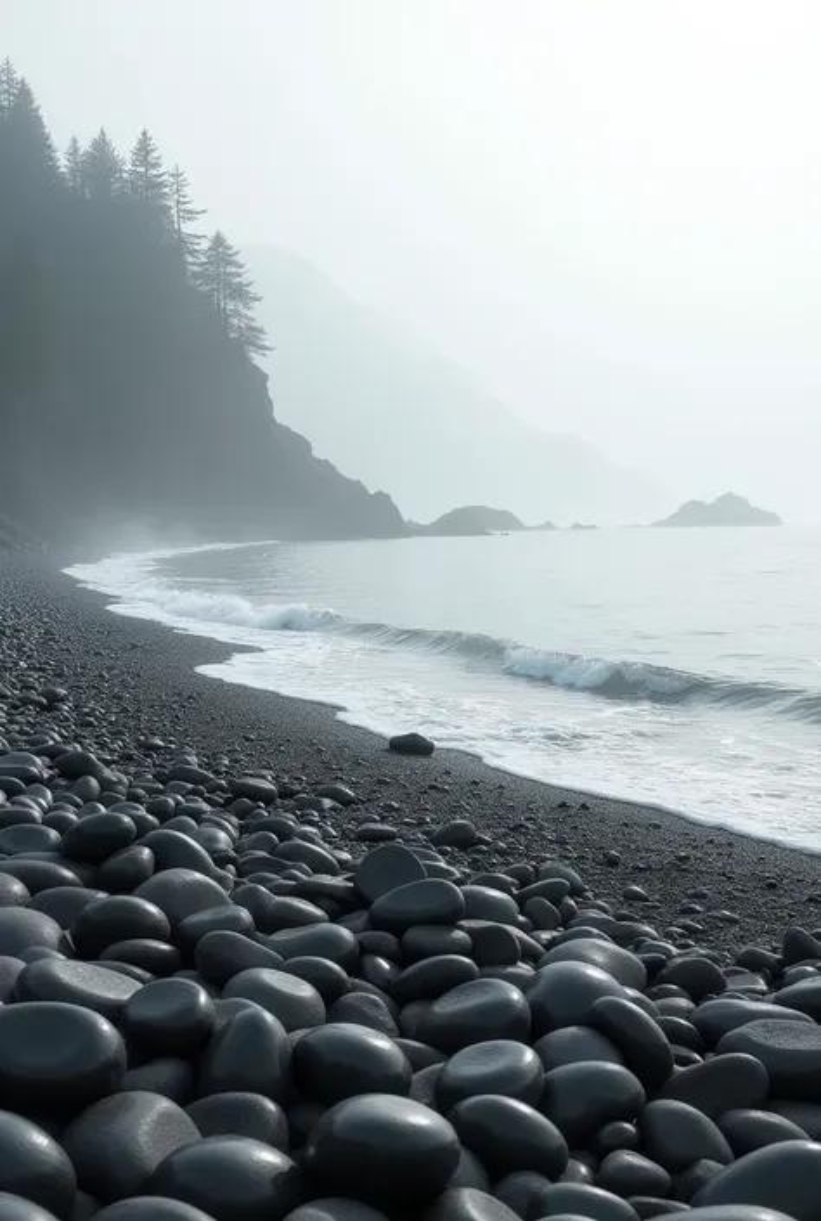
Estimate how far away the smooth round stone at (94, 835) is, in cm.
367.4
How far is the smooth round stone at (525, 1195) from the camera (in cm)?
213.1
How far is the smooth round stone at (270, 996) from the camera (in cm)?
268.2
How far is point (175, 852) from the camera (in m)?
3.789
